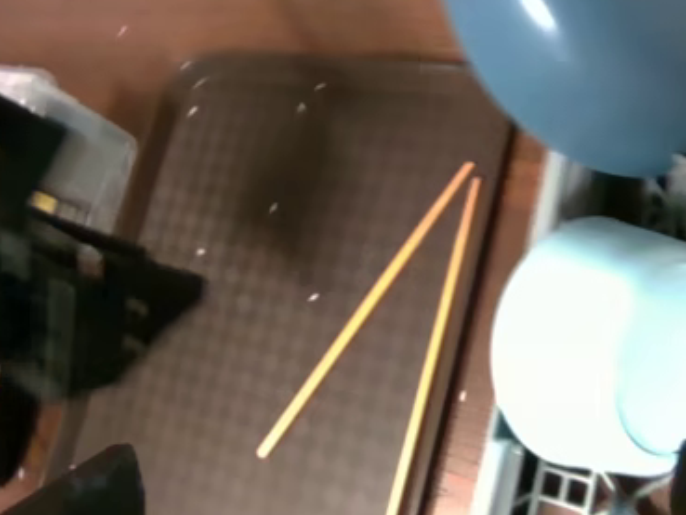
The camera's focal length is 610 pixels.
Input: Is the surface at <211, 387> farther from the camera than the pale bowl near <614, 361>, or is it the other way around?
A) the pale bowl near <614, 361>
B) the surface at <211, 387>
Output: B
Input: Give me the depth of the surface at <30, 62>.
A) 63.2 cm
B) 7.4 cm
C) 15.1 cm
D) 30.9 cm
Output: A
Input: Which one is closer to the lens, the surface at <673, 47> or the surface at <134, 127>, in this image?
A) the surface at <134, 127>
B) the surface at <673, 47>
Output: B
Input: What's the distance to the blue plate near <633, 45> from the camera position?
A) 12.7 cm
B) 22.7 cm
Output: B
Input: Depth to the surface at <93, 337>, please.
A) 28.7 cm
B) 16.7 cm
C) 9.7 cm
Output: A
